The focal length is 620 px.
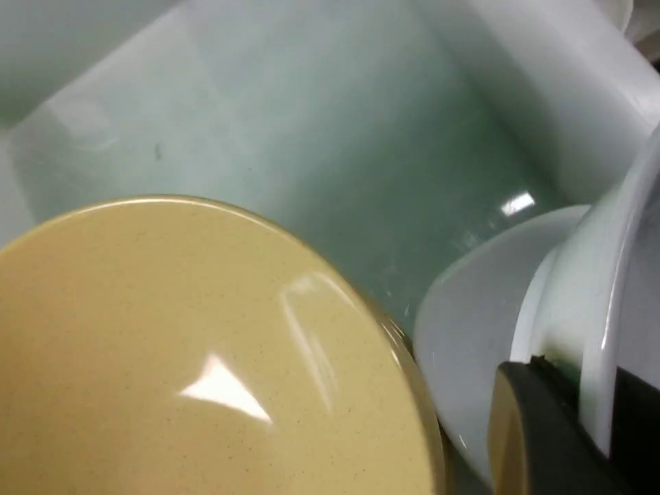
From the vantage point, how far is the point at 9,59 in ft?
1.615

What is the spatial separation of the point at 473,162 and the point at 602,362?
32.7cm

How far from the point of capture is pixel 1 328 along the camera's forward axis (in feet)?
0.868

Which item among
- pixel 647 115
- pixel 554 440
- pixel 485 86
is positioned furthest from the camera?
pixel 485 86

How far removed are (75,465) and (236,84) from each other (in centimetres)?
31.6

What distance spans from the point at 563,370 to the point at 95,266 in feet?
0.665

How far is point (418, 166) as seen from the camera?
43.0 centimetres

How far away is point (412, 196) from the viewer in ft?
1.401

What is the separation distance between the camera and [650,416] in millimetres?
97

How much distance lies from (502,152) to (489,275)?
0.490 feet

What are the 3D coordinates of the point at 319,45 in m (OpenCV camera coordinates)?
(-0.008, -0.153, 0.473)

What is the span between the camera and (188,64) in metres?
0.511

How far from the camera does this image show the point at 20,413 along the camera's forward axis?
0.268 m

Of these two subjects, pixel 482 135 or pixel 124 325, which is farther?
pixel 482 135

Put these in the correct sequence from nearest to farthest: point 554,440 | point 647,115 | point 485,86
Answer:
point 554,440, point 647,115, point 485,86

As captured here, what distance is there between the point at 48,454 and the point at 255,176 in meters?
0.255

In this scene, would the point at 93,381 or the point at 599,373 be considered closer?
the point at 599,373

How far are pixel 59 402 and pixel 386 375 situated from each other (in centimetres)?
15.7

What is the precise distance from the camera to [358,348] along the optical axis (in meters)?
0.211

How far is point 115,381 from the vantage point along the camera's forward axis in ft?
0.909

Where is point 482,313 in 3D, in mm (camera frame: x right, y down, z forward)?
(70, 30, 284)

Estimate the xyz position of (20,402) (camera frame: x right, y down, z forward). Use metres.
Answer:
(-0.135, 0.067, 0.268)

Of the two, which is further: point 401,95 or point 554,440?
point 401,95
